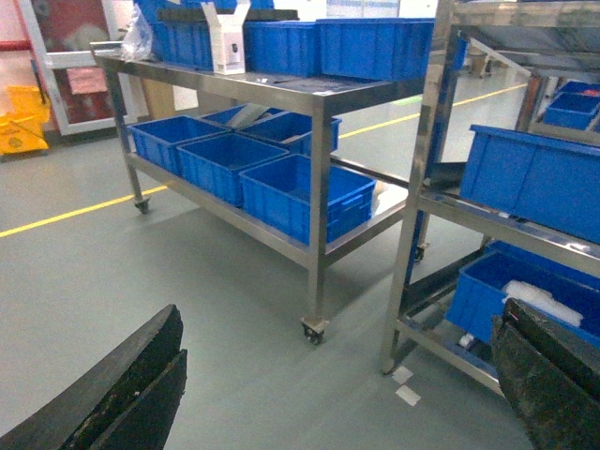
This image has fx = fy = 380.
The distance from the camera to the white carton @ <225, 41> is 1.33 meters.
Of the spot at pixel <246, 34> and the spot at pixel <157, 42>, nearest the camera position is the spot at pixel <246, 34>.
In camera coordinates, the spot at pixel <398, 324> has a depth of 1.13 meters.
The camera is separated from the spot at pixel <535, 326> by 0.09 meters.
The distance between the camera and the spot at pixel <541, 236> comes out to 0.76 meters.
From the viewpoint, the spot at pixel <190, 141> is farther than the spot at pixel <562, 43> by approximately 1.00 meters.
